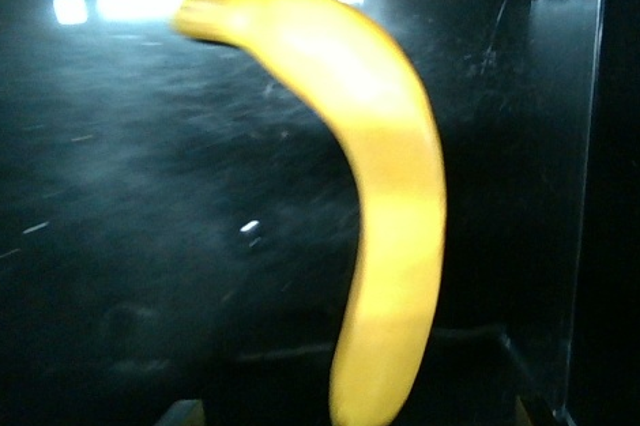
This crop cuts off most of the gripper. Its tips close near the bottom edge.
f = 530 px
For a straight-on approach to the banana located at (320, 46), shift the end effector 1.6 cm to the left and 11.7 cm up.
